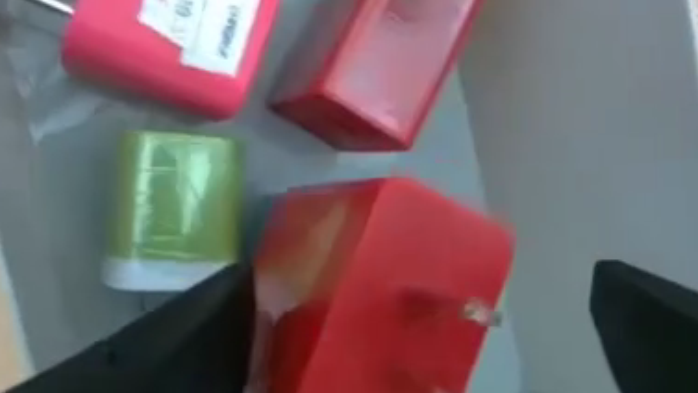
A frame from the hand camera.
which is nearer, the point at (156,329) or the point at (661,275)
Use a full sentence. Measured from the camera, the closer of the point at (156,329) and the point at (661,275) is the point at (156,329).
Please give distance of the point at (278,345) from the point at (69,36). In centimetres, please. Use a full sentence. Taking depth into account, the point at (278,345) and the point at (69,36) are 7.0cm apart.
The point at (26,151) is how far from the camera, in centimetres? Tell me briefly. The point at (26,151) sits 13.6cm from the camera.
So how far away from us is the point at (617,25) in this picture, in centimetres? Tell me briefly. The depth of the point at (617,25) is 13.2cm.
The point at (645,351) to the point at (661,275), how far, in centimetres? Use a full sentence. Between the point at (645,351) and the point at (661,275), the distance is 6.2cm.
